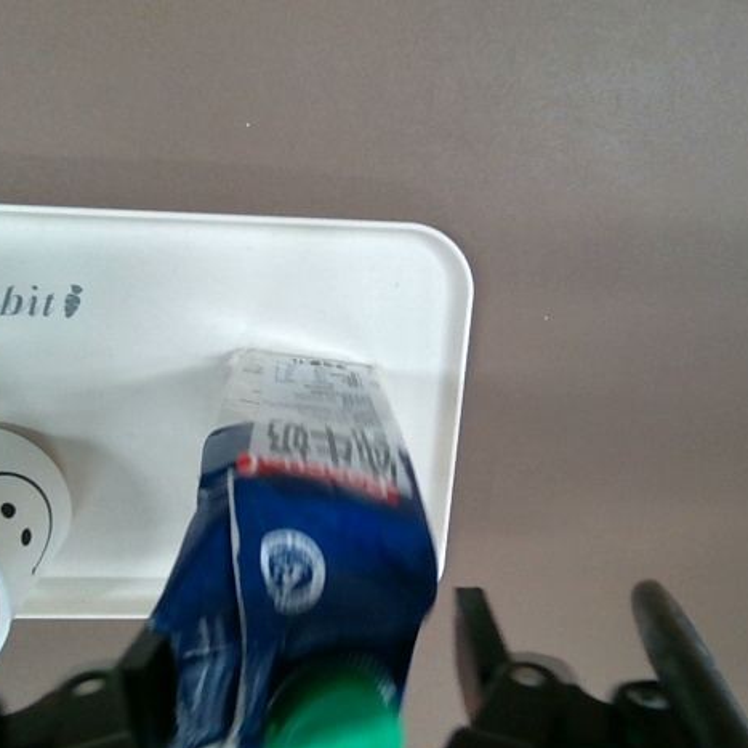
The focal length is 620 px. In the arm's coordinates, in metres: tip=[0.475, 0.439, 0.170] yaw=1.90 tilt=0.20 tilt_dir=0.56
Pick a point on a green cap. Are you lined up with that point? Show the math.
Green cap: pixel (335, 719)
Where the gripper would land: (324, 612)
Offset right in the image ~ 0.002 m
Offset up in the image ~ -0.006 m
Image right, in the arm's axes = (cos(yaw), sin(yaw)) = (cos(1.90), sin(1.90)) = (-0.323, 0.946)
Image up, in the arm's axes = (-sin(yaw), cos(yaw)) = (-0.946, -0.323)
Move = offset right * image right + offset up * image up = 0.002 * (-0.323, 0.946) + (-0.006) * (-0.946, -0.323) = (0.005, 0.004) m
New position = tip + move = (0.475, 0.439) + (0.005, 0.004) = (0.480, 0.443) m
Distance to move = sqrt(0.005**2 + 0.004**2) = 0.006 m
Lined up (within 0.02 m)? 0.006 < 0.02, so yes
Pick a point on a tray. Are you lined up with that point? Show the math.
Tray: pixel (79, 327)
Where the gripper would land: (324, 612)
Offset right in the image ~ -0.120 m
Offset up in the image ~ 0.043 m
Image right, in the arm's axes = (cos(yaw), sin(yaw)) = (cos(1.90), sin(1.90)) = (-0.323, 0.946)
Image up, in the arm's axes = (-sin(yaw), cos(yaw)) = (-0.946, -0.323)
Move = offset right * image right + offset up * image up = -0.120 * (-0.323, 0.946) + 0.043 * (-0.946, -0.323) = (-0.002, -0.127) m
New position = tip + move = (0.475, 0.439) + (-0.002, -0.127) = (0.473, 0.312) m
Distance to move = sqrt((-0.002)**2 + (-0.127)**2) = 0.127 m
Lined up (within 0.02 m)? 0.127 >= 0.02, so no
